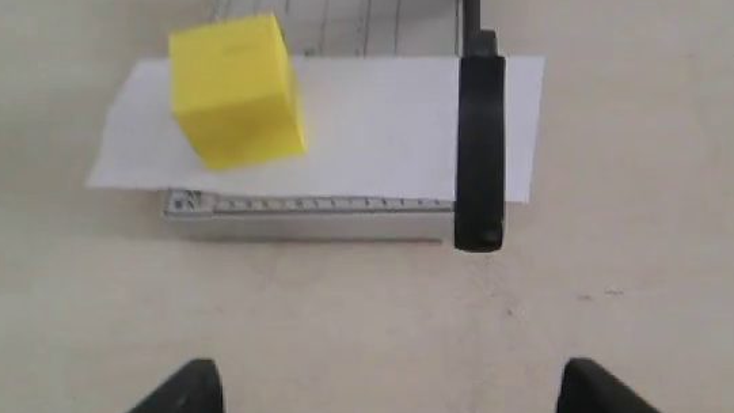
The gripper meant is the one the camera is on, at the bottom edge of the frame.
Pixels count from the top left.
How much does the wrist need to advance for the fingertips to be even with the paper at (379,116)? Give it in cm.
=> 30.2 cm.
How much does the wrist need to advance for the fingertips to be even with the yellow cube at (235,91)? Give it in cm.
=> 25.3 cm.
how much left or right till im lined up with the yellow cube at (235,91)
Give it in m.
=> Left by 0.080 m.
